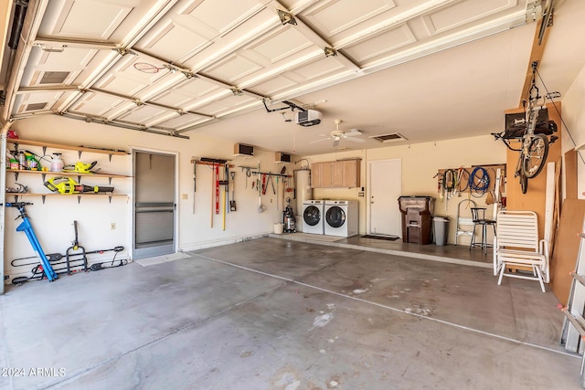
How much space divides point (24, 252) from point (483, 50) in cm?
633

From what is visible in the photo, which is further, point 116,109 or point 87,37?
point 116,109

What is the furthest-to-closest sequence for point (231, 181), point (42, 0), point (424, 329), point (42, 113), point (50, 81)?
point (231, 181), point (42, 113), point (50, 81), point (424, 329), point (42, 0)

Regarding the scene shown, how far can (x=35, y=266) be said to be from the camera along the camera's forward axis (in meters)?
3.88

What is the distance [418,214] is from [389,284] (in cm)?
297

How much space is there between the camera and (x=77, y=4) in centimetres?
171

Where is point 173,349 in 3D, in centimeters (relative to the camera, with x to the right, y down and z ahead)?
(-98, 127, 209)

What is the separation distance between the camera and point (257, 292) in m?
3.28

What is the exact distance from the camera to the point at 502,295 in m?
3.12

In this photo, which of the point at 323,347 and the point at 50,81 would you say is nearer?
the point at 323,347

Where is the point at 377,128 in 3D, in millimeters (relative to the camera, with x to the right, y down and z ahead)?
(1707, -1333, 5098)

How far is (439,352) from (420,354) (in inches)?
6.4

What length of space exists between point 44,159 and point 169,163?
195 centimetres

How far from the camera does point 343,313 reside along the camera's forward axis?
2.69 metres

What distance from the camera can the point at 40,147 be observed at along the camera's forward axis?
12.9 ft

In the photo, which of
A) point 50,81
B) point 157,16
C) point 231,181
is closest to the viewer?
point 157,16

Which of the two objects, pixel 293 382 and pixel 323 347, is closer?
pixel 293 382

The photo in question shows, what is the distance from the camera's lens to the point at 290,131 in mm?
5395

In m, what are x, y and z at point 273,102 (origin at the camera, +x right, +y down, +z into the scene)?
(-0.26, -1.28, 3.54)

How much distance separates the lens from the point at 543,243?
3561mm

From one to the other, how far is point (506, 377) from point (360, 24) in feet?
9.03

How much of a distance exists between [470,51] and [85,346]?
14.1 ft

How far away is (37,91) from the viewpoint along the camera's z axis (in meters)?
2.82
